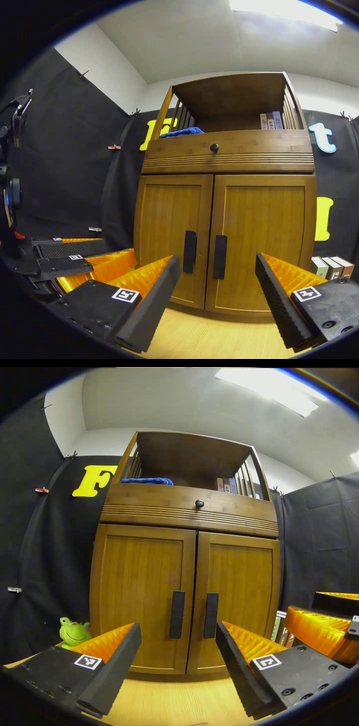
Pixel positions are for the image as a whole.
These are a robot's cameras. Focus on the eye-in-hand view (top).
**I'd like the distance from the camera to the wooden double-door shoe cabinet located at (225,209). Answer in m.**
0.402

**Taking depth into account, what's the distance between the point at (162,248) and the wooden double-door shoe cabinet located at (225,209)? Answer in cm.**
25.1

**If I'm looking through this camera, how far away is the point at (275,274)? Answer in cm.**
8.4

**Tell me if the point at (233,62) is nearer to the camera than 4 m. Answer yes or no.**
Yes.

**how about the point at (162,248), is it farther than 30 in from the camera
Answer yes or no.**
No.

